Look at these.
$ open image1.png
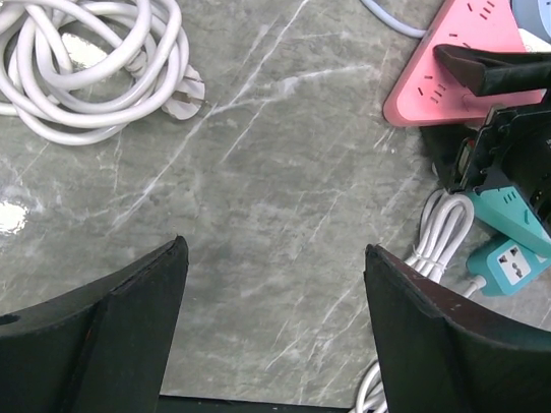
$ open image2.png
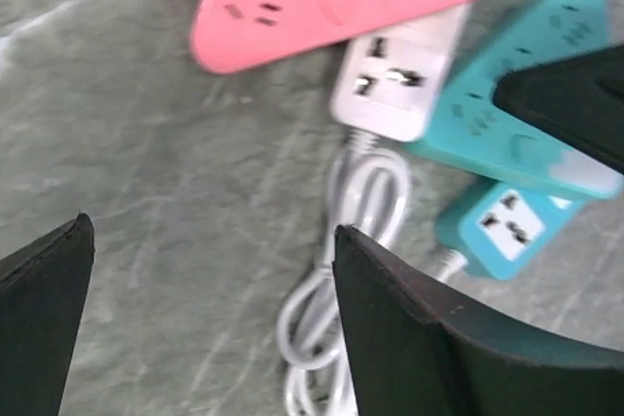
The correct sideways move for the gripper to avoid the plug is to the left.
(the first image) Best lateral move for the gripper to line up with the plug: right.
